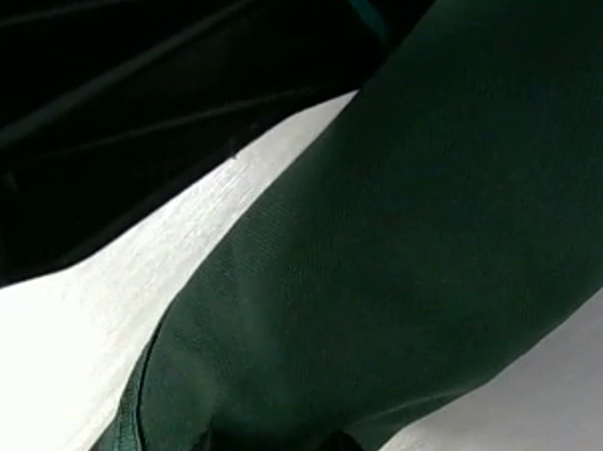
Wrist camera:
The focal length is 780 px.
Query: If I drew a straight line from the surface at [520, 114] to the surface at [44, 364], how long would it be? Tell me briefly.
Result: approx 5.0 inches
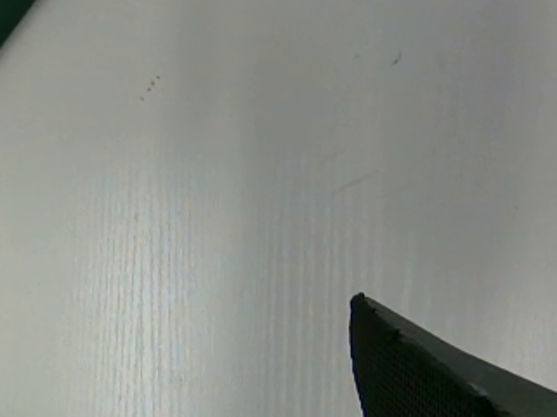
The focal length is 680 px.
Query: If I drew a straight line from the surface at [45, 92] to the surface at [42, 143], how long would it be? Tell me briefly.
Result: approx 1.0 inches
